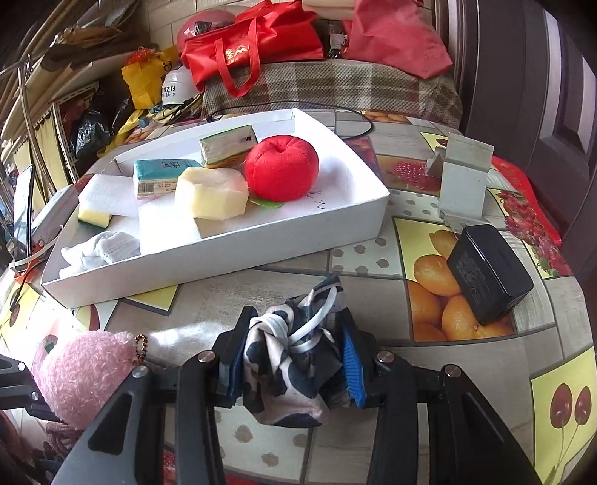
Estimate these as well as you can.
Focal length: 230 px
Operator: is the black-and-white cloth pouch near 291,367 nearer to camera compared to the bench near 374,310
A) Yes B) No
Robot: A
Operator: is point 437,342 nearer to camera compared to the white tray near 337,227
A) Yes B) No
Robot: A
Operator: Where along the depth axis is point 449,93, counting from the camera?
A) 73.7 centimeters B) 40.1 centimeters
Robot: B
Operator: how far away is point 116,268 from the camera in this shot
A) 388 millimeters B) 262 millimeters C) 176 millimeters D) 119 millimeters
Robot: D
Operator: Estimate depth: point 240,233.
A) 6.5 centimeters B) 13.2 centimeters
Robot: B
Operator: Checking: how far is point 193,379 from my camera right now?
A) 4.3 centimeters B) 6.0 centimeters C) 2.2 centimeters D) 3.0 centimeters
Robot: B
